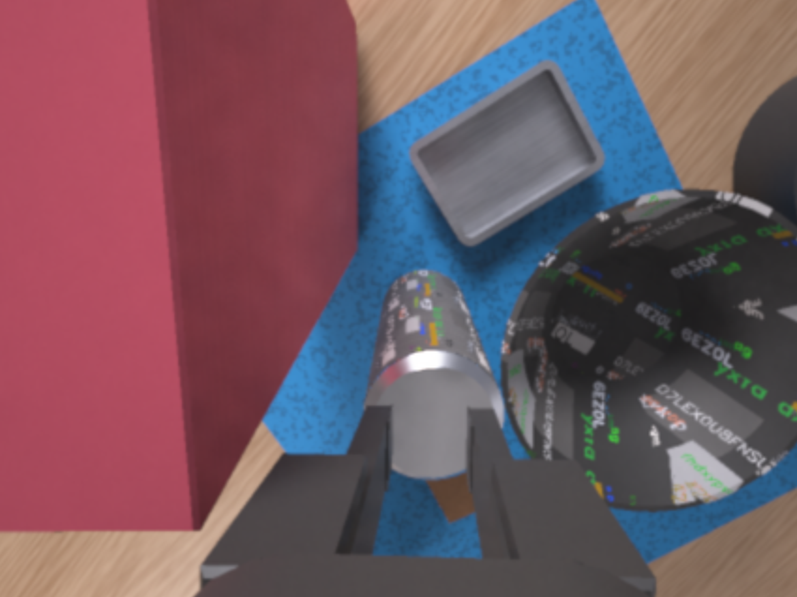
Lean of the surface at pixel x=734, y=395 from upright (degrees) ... 32
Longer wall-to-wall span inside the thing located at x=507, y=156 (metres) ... 0.09
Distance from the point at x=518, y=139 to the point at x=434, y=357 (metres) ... 0.16
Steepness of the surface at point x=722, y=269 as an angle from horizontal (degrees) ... 56
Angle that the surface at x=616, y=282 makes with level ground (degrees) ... 0
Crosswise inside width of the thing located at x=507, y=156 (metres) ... 0.06
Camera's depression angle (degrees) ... 73
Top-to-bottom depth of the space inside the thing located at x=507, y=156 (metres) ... 0.01
